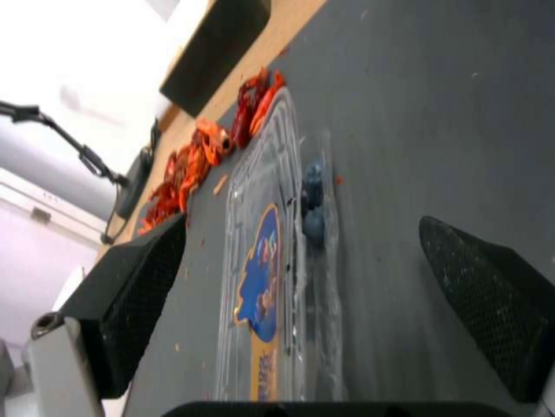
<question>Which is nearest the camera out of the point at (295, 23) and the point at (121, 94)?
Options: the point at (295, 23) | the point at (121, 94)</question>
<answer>the point at (295, 23)</answer>
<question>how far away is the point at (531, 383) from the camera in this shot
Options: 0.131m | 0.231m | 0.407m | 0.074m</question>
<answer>0.074m</answer>
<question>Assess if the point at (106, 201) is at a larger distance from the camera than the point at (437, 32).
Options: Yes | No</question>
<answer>Yes</answer>
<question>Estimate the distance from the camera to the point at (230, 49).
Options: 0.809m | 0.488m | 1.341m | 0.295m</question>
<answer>0.488m</answer>
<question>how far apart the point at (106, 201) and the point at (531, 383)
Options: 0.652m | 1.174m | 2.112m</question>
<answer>1.174m</answer>
